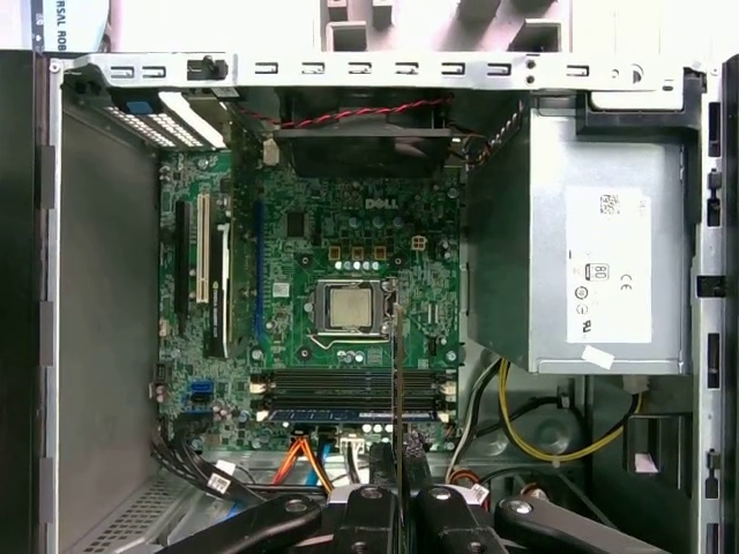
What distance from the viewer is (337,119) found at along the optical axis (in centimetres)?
22.4

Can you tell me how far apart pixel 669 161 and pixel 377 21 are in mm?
258

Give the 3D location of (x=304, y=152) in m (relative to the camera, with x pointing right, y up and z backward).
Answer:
(-0.035, 0.072, -0.254)

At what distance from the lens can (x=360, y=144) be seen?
0.250 m

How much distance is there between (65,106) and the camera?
0.263 metres

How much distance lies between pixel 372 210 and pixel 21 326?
24.2 cm

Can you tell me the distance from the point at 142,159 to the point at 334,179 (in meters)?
0.148

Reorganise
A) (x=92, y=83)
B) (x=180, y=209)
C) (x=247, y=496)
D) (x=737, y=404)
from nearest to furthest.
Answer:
(x=737, y=404), (x=92, y=83), (x=247, y=496), (x=180, y=209)

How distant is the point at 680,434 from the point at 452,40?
1.078ft

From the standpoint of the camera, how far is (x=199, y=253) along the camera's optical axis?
356mm

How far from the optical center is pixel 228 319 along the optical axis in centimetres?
29.9

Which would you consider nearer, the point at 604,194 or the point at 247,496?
the point at 604,194

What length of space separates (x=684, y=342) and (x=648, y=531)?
0.406 feet

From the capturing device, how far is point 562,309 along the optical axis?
0.228 metres

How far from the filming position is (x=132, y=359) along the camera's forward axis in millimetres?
333

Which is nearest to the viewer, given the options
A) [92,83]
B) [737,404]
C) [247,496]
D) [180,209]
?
[737,404]

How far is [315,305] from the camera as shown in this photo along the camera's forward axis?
36.6cm

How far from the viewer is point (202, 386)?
0.361 metres

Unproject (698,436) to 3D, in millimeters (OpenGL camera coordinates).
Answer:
(159, -74, -218)

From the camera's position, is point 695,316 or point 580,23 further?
point 580,23

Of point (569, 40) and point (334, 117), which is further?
point (569, 40)

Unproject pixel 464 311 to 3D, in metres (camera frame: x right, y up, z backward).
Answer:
(0.079, -0.023, -0.376)

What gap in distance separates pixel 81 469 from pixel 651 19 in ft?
1.787
